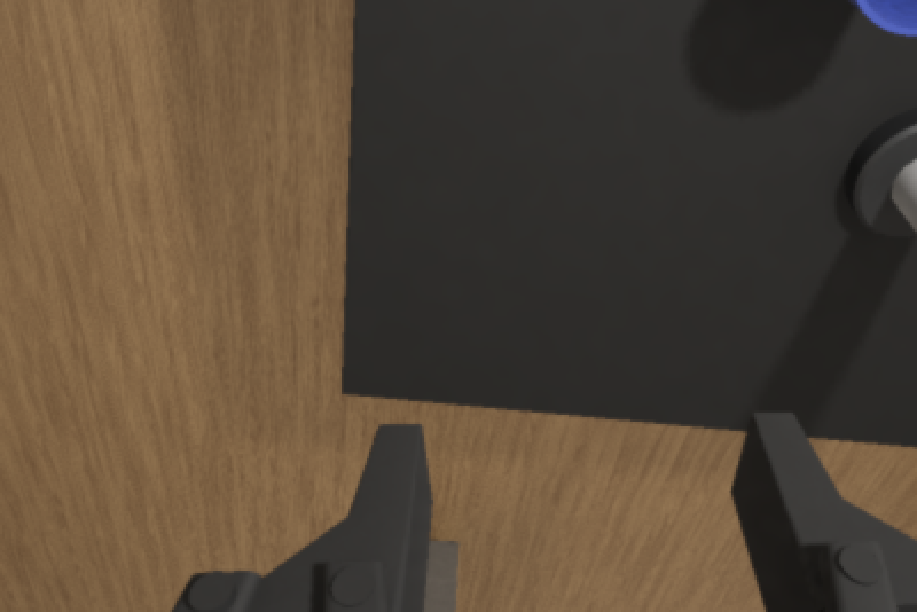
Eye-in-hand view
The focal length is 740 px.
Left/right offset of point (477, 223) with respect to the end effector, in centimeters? 4 cm left
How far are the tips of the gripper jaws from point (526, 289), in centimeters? roughly 43 cm
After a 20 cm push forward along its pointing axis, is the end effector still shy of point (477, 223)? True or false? true
